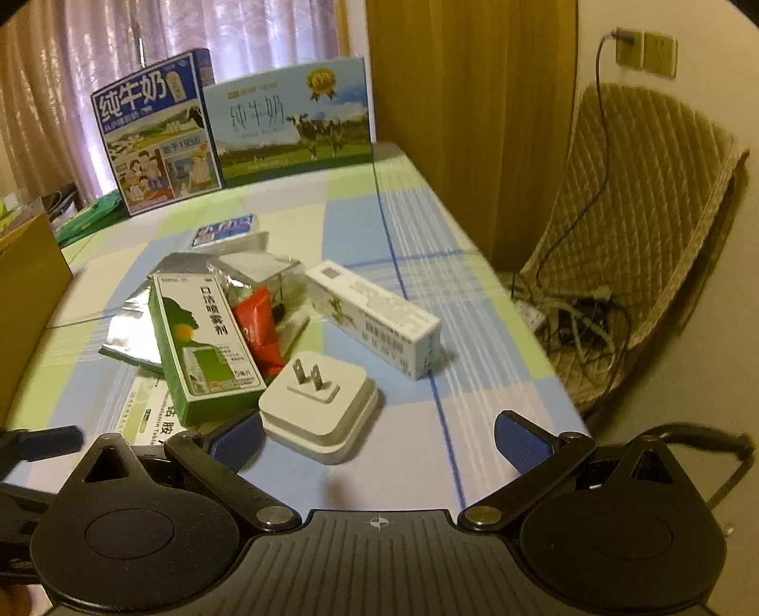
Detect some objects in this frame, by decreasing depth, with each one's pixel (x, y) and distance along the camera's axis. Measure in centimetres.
green plastic bag: [110, 209], 53.8 cm
blue milk carton box: [298, 118], 51.2 cm
blue milk carton box: [152, 122], 45.4 cm
chair: [663, 205], 43.5 cm
red plastic packet: [254, 316], 25.6 cm
green and white box: [407, 336], 22.7 cm
white power adapter: [318, 405], 20.4 cm
green and white box: [211, 373], 20.1 cm

